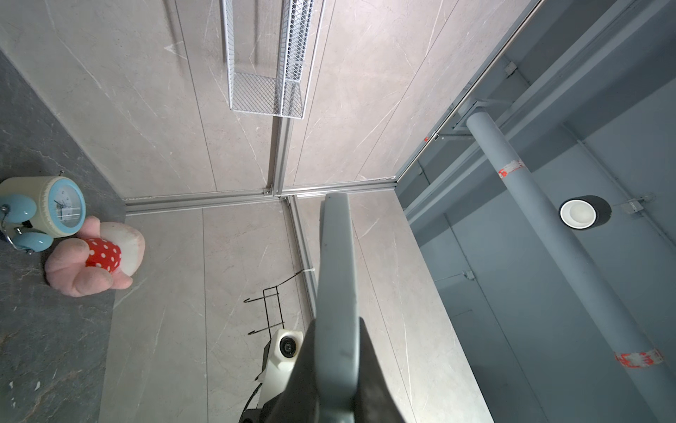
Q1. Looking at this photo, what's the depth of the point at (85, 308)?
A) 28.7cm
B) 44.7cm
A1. B

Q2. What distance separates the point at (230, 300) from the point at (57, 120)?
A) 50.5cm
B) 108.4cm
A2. A

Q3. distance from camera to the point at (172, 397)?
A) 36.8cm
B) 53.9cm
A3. B

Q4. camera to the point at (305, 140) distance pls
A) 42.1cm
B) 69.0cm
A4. B

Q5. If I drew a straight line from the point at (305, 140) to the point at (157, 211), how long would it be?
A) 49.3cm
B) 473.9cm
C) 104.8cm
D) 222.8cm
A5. A

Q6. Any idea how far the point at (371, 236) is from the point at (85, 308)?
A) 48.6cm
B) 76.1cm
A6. B

